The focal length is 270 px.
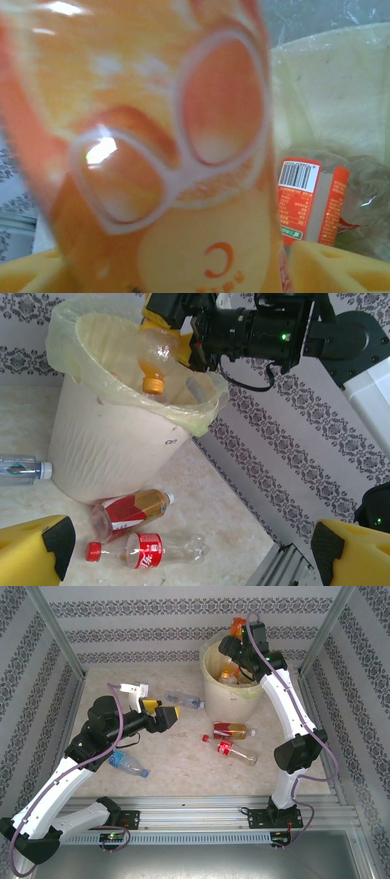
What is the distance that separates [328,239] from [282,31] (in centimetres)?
16.7

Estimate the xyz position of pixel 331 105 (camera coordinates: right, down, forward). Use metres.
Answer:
(0.103, -0.032, 0.206)

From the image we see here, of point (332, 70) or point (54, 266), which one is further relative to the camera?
point (332, 70)

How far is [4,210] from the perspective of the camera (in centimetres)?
70.8

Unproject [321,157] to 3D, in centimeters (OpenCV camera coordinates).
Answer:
(12.2, 1.1, 26.1)

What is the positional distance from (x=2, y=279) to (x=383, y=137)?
0.258 m

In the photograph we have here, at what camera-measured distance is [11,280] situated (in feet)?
0.228

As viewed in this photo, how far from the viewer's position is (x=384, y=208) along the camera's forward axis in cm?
25.7

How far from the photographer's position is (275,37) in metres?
0.170

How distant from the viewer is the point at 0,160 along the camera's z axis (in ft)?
1.696

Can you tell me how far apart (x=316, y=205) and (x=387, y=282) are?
0.165m

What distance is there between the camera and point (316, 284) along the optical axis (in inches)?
2.97

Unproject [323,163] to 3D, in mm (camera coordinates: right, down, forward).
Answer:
(123, 16, 258)

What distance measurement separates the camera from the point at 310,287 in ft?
0.257

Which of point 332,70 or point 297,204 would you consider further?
point 297,204

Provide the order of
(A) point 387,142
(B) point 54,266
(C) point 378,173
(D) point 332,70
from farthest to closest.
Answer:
1. (C) point 378,173
2. (A) point 387,142
3. (D) point 332,70
4. (B) point 54,266

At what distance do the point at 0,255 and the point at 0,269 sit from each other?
0.829 m

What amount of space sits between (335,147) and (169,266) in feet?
0.787

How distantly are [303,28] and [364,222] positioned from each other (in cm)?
20.3

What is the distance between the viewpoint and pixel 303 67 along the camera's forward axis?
6.96 inches

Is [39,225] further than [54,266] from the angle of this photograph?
Yes

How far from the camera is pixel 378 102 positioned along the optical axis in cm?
18.9

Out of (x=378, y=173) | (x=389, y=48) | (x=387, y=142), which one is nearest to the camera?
(x=389, y=48)
